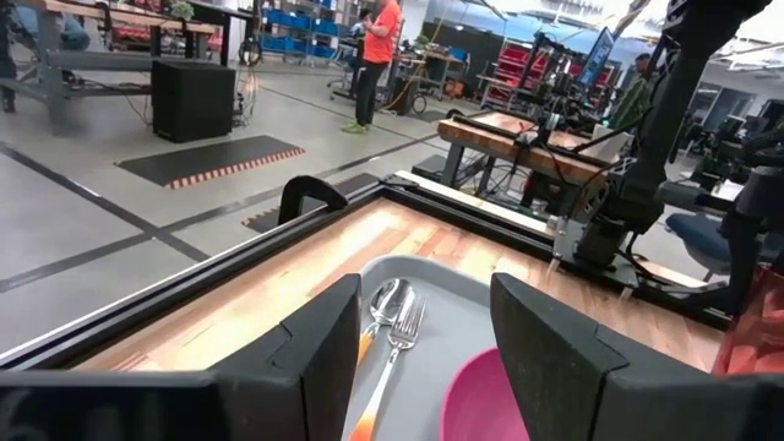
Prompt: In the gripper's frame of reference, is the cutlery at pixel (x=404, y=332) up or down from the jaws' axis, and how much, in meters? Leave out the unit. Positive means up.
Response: -0.174

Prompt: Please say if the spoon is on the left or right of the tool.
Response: left

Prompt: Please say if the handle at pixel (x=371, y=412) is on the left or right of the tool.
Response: left

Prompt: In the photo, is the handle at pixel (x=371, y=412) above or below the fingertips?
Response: below

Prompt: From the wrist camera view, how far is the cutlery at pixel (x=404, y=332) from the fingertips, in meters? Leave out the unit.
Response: 0.286

